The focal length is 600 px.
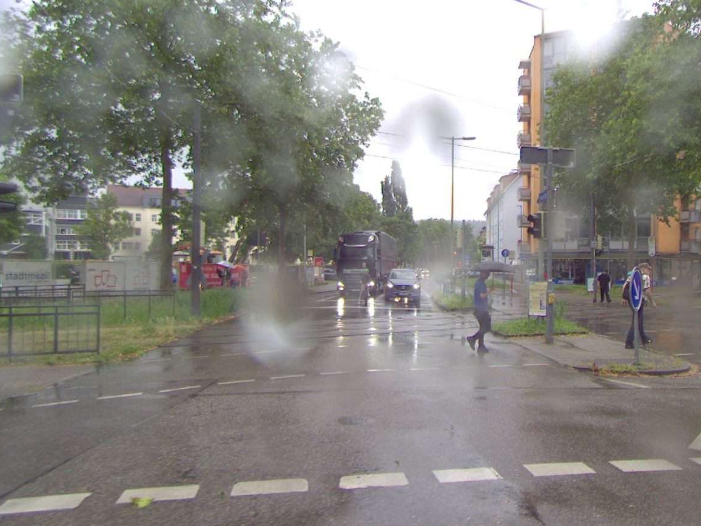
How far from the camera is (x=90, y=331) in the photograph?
14.9m

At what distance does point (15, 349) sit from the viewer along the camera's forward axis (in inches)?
446

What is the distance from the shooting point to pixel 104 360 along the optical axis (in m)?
11.6

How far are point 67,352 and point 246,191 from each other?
83.8 ft

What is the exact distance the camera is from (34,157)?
2531 centimetres

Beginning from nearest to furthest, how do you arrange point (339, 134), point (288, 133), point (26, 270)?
point (288, 133) → point (26, 270) → point (339, 134)

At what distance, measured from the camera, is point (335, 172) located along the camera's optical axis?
34.6 meters

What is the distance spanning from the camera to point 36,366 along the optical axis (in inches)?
423

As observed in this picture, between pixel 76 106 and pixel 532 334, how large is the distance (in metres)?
17.7

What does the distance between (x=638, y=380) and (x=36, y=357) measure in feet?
33.1

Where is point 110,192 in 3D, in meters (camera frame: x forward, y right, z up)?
(58.90, -22.46, 6.43)

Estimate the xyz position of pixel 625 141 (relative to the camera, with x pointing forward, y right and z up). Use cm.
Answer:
(2325, 1116, 473)

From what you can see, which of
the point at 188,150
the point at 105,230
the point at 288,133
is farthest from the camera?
the point at 105,230

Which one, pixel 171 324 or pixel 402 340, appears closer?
pixel 171 324

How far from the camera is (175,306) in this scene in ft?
67.1

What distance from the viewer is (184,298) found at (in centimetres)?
2169

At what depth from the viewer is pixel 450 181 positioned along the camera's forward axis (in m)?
30.4

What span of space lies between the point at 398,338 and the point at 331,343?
58.8 feet

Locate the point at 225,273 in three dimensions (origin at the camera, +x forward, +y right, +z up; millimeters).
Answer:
(34746, -7019, -555)

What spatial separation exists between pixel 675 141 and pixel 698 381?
61.0ft

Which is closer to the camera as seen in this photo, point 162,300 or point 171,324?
point 171,324

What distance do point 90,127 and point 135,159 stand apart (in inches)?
263
